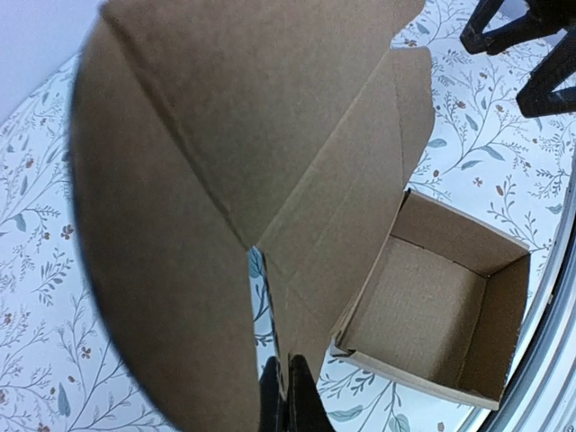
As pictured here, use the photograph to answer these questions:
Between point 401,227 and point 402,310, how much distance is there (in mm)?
62

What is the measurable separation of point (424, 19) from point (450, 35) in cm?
4.9

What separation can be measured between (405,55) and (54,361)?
1.167 ft

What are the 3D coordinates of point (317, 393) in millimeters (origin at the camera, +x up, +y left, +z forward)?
(-47, -8, 70)

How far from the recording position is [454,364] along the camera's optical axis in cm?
18.7

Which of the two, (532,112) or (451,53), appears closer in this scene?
(532,112)

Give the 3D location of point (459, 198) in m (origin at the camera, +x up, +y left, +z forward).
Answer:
(0.012, -0.157, 0.247)

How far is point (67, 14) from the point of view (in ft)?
1.14

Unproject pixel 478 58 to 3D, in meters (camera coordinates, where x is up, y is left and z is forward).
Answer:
(0.207, -0.262, 0.325)

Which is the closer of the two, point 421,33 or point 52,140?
point 52,140

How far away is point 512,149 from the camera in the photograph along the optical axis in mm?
264

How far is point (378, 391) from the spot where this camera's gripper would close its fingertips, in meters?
0.14

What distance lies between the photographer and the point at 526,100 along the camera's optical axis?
10.0cm

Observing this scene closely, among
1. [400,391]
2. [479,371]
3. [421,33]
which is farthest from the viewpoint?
[421,33]

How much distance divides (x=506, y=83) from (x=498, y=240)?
0.883 ft

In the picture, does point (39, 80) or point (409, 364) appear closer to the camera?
point (409, 364)

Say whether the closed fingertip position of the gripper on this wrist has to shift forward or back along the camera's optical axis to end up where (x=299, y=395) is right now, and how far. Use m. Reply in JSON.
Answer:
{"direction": "back", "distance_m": 0.024}

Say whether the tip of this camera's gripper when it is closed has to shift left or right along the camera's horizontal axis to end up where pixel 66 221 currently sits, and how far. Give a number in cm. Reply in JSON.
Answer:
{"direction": "left", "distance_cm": 23.1}

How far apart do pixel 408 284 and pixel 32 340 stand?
35.4 cm

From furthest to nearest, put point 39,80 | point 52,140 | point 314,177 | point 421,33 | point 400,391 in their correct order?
point 39,80 → point 421,33 → point 52,140 → point 400,391 → point 314,177

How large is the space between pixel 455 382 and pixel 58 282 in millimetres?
362

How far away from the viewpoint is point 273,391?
0.07 meters

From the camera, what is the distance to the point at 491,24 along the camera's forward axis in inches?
14.31

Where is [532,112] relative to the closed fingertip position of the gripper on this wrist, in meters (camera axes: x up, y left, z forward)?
(0.098, -0.111, 0.010)

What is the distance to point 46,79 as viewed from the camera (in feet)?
1.27

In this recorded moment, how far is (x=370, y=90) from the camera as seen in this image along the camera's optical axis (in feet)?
0.33

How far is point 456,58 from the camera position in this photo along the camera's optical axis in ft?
1.07
